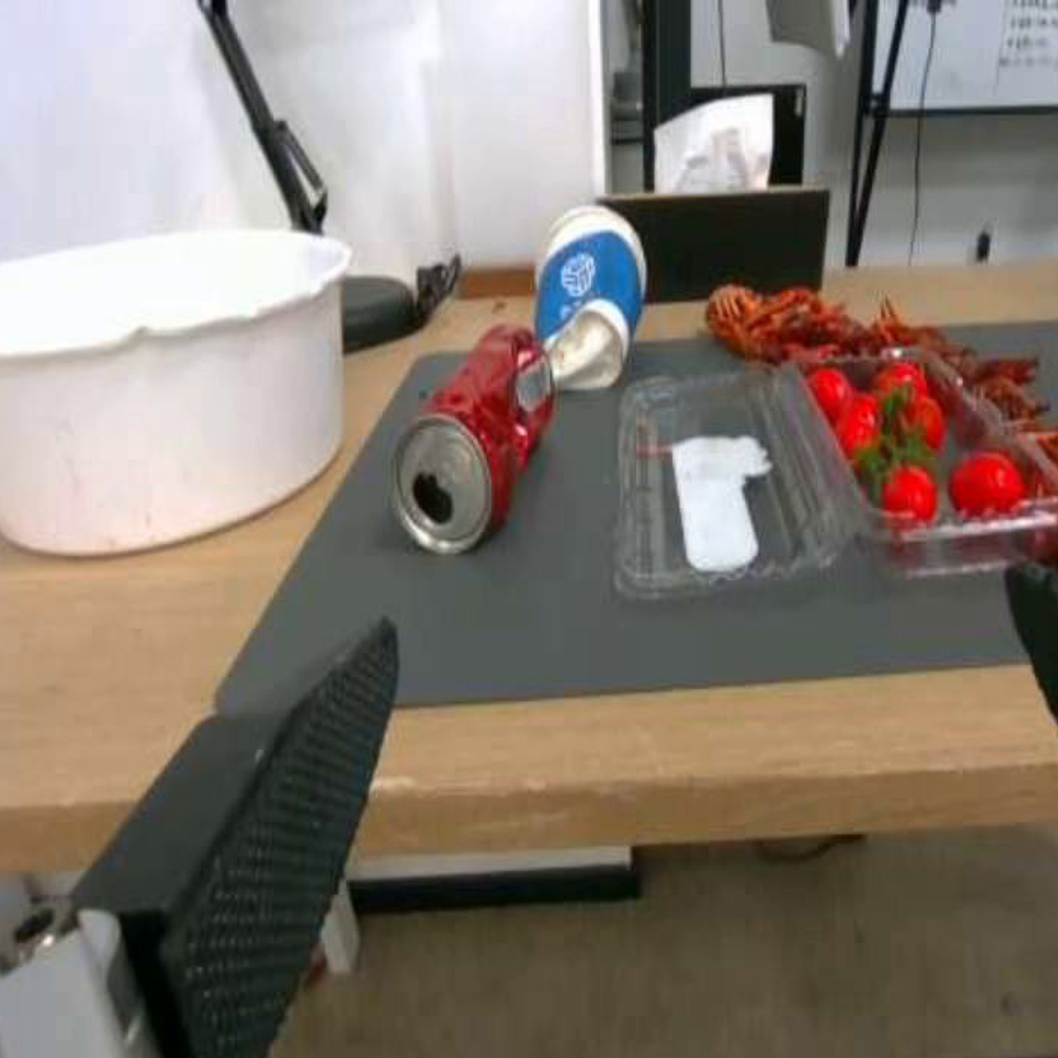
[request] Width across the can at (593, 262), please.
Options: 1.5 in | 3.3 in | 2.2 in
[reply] 3.3 in
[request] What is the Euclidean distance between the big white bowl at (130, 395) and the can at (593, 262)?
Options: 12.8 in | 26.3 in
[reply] 12.8 in
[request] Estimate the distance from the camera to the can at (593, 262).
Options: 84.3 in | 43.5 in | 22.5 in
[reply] 22.5 in
